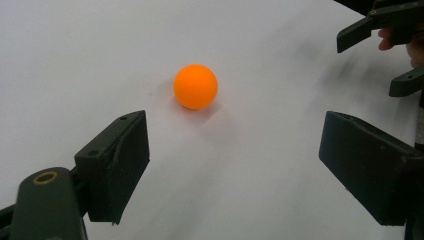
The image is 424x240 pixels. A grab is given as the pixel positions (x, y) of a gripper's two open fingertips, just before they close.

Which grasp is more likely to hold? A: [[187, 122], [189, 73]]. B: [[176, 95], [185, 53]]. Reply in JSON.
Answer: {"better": "A", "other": "finger_hits_object"}

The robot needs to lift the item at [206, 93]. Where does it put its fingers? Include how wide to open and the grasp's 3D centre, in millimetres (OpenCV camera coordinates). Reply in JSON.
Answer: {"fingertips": [[162, 90], [224, 103]], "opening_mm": 60, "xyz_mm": [-17, -22, 207]}

